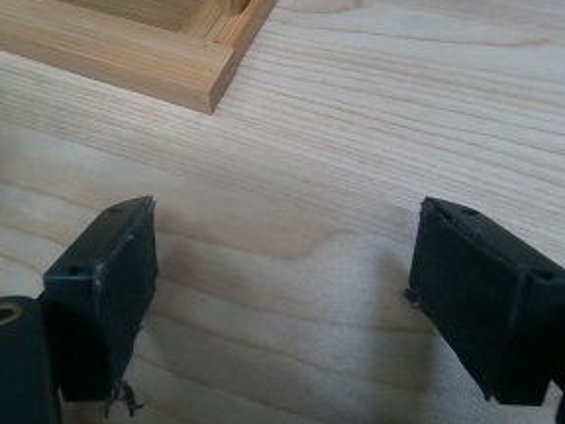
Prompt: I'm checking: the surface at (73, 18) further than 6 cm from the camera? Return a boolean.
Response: True

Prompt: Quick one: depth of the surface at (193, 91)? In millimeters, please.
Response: 127 mm.

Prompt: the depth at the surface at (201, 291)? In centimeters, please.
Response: 10.5 cm.

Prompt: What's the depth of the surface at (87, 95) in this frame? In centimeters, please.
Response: 13.4 cm.

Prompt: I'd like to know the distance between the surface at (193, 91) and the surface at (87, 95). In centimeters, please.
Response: 3.7 cm.

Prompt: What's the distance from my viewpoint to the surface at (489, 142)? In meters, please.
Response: 0.136 m.

